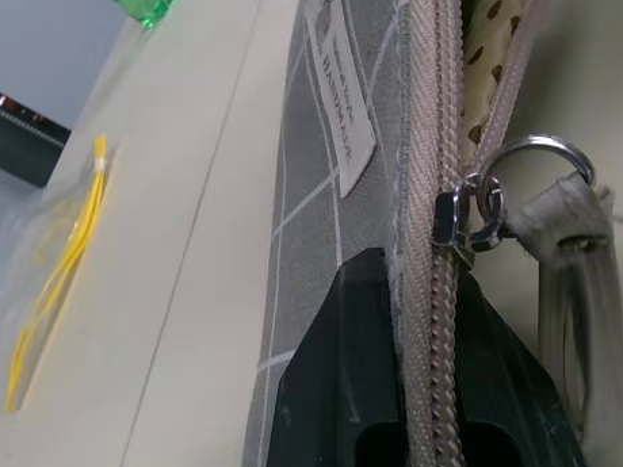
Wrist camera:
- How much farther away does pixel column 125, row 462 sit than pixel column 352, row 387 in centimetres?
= 17.3
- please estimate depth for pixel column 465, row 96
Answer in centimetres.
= 8.0
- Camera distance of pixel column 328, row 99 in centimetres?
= 13.5
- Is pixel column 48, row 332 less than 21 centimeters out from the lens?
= No
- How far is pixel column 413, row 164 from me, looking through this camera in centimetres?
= 7.1
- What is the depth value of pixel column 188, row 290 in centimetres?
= 26.3
